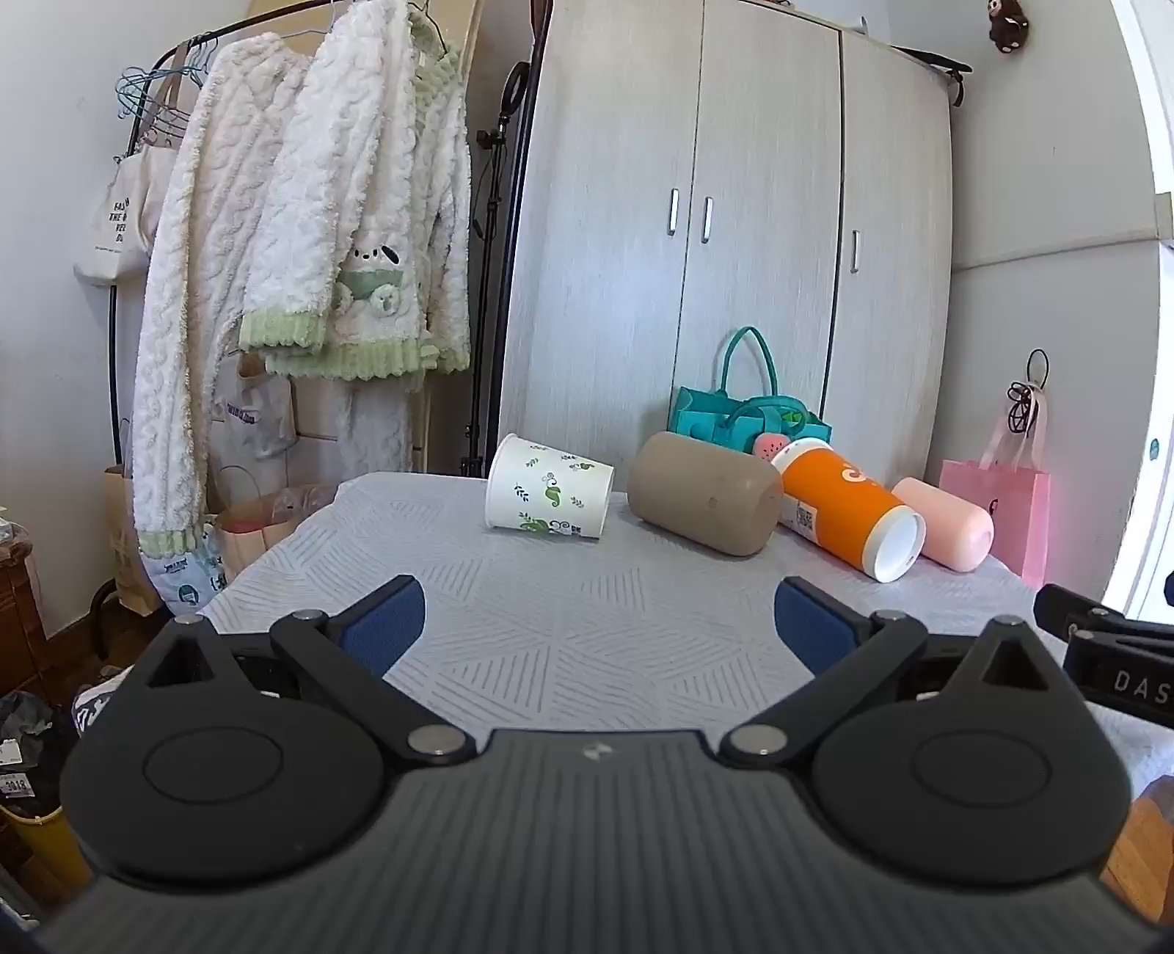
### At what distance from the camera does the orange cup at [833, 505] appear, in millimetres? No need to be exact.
387 mm from the camera.

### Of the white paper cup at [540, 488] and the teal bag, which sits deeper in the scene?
The teal bag sits farther back.

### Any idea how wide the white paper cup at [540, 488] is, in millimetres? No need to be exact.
57 mm

